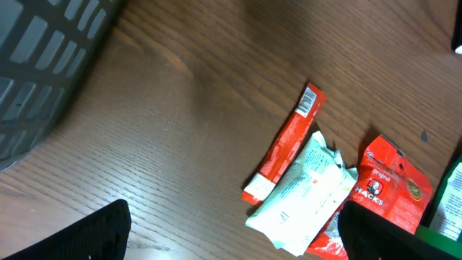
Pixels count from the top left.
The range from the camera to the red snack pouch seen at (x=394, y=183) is 27 centimeters.
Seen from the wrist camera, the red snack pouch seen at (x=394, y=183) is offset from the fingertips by 19 centimeters to the right.
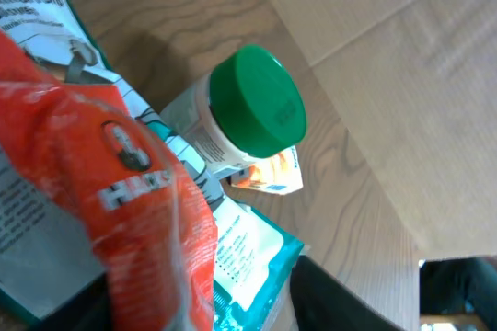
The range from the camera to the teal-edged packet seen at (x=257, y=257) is 19 centimeters.
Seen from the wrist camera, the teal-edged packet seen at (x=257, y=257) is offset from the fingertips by 3 centimeters to the right.
